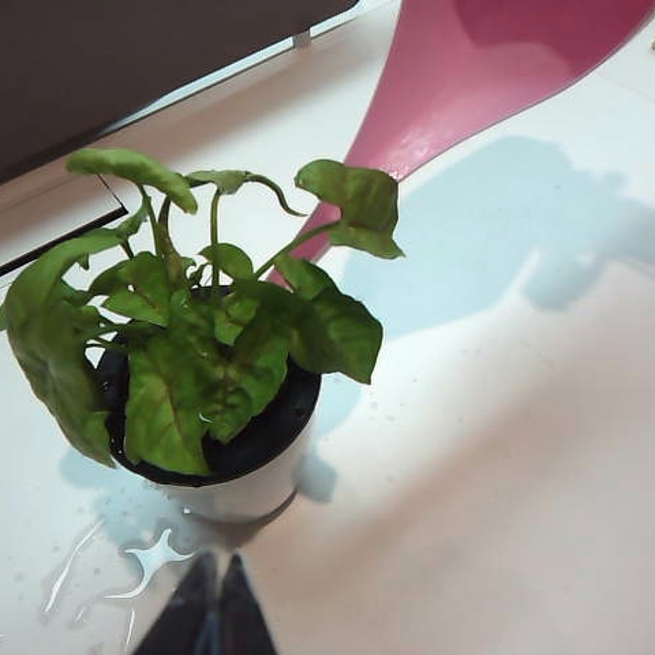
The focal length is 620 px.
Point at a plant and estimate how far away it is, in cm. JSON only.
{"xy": [209, 351], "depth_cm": 27.3}
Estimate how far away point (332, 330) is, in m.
0.28
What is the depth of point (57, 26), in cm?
60.8
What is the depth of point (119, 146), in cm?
71.3
